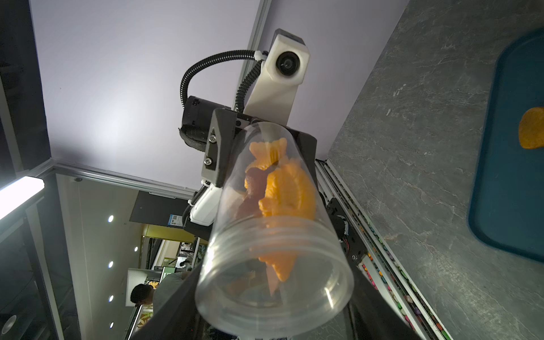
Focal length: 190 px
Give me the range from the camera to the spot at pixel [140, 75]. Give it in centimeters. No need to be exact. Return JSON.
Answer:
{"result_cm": 56}
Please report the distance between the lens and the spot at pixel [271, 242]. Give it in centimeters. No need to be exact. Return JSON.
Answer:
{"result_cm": 7}
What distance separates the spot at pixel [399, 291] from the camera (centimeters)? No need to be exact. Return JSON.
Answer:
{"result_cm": 39}
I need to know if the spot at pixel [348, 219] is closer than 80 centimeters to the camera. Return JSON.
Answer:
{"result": true}
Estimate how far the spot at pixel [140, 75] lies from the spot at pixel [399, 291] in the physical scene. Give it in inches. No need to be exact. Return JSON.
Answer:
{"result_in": 33}
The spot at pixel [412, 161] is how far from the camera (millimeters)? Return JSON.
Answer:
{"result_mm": 419}
